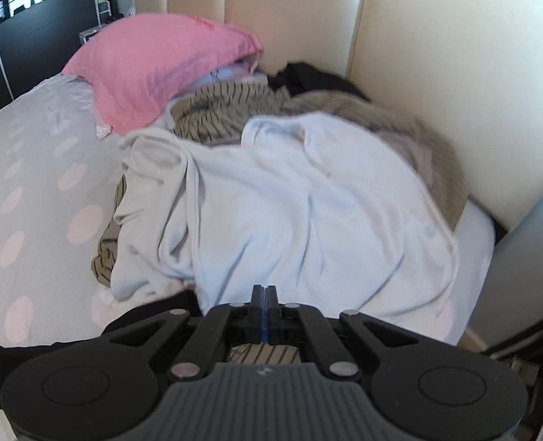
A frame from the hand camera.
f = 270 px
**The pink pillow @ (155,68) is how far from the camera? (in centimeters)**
~50.2 cm

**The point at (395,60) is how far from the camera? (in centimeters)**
~40.0 cm

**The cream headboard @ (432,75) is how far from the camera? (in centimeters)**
~36.1 cm

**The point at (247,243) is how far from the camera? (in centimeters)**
~23.8 cm

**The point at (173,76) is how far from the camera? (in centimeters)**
~53.4 cm

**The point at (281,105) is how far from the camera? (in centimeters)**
~39.4 cm

